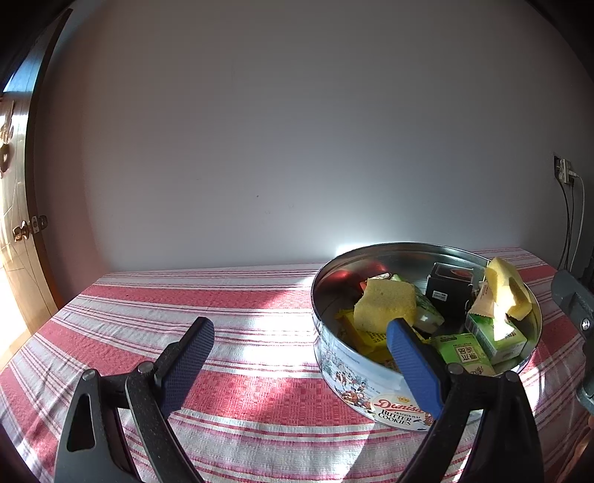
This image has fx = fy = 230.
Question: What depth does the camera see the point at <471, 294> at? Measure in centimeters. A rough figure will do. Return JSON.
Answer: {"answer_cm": 21}

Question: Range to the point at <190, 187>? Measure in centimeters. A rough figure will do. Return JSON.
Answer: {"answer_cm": 41}

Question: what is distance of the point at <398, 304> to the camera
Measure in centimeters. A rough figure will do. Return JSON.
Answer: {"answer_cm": 17}

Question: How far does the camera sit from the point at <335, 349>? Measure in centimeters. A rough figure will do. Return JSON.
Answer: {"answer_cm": 15}

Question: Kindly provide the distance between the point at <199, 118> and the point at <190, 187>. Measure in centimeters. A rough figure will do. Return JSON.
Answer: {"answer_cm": 14}

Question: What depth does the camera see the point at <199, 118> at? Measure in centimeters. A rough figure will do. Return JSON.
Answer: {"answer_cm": 35}

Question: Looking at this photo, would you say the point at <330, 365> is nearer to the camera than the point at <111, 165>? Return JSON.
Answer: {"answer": true}

